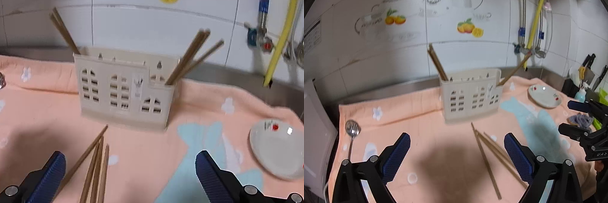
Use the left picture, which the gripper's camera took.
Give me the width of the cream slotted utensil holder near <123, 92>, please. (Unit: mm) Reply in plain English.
The width of the cream slotted utensil holder near <123, 92> is 186 mm.

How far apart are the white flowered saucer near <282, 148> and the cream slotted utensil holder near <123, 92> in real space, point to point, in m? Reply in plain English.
Measured in 3D, the distance from the white flowered saucer near <282, 148> to the cream slotted utensil holder near <123, 92> is 0.384 m.

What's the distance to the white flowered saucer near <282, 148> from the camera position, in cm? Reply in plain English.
The distance between the lens and the white flowered saucer near <282, 148> is 30.5 cm.

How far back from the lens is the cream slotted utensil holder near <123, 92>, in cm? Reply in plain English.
The cream slotted utensil holder near <123, 92> appears at a camera distance of 33.3 cm.

